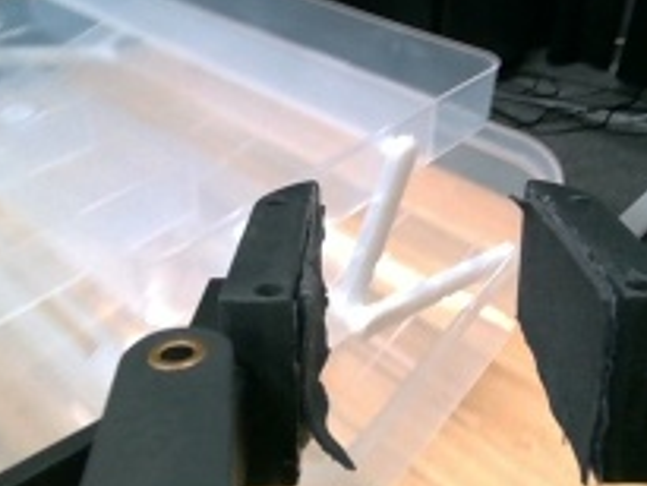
(1) Estimate how far the point at <509, 443> lies from the top tray near <219, 33> in the physical scene. I need it in m.
Solution: roughly 0.248 m
(2) Estimate how far the point at <534, 20> lies from the point at <560, 471> in the physical scene. I need it in m.
Solution: roughly 1.927 m
(3) Estimate how far the point at <541, 260> lies from the point at <500, 433> in the physical scene. I need it in m.
Solution: roughly 0.286 m
(4) Estimate how far the point at <285, 102> lies from the point at <547, 4> in the physical scene. I need it in m.
Solution: roughly 1.993 m
(5) Under 4 m from the camera, the point at <547, 4>? True or false?
Solution: true
